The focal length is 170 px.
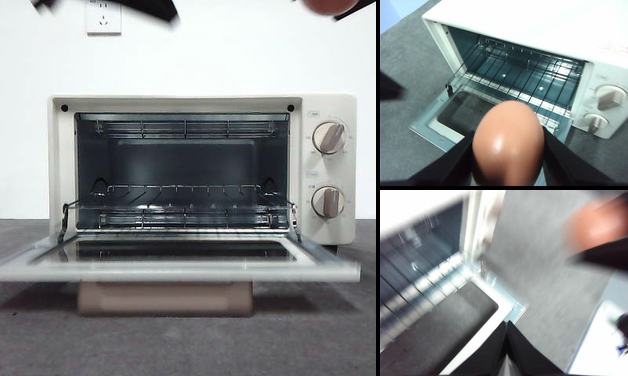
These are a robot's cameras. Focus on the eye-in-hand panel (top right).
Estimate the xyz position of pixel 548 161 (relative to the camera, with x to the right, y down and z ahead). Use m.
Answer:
(0.020, 0.034, 0.087)

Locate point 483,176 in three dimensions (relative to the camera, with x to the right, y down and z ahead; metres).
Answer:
(-0.012, 0.043, 0.089)

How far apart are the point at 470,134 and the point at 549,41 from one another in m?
0.168

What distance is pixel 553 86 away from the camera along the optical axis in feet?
1.321

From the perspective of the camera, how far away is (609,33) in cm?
22.0

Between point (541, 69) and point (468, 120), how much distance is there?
212 millimetres

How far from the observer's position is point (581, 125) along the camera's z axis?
12.76 inches

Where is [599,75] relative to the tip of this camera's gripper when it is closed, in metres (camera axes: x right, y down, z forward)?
(0.112, -0.051, 0.091)

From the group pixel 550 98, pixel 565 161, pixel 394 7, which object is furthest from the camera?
pixel 394 7

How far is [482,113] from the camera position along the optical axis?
412mm

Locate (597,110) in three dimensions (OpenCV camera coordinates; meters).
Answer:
(0.137, 0.027, 0.266)

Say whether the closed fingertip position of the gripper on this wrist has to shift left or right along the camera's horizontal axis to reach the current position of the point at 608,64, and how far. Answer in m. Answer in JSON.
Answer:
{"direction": "right", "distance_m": 0.113}

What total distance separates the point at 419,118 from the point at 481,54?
21.8 centimetres

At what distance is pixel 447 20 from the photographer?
0.288 m

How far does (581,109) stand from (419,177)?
26.8cm

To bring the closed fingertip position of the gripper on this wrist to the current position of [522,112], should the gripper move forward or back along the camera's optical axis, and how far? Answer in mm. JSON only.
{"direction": "back", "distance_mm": 22}

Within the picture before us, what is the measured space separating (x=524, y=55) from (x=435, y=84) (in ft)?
0.837

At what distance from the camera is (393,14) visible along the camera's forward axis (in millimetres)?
698

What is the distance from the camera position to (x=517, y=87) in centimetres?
41.6

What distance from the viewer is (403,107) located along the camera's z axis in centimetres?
45.0

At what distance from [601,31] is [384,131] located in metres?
0.485

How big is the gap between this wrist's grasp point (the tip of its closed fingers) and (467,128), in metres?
0.289

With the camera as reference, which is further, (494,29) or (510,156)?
(494,29)

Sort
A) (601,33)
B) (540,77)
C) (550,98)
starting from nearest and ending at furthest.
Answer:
(601,33)
(550,98)
(540,77)

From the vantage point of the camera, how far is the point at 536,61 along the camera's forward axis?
42.3cm

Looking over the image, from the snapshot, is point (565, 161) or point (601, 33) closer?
point (565, 161)

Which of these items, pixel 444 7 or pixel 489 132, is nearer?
pixel 489 132
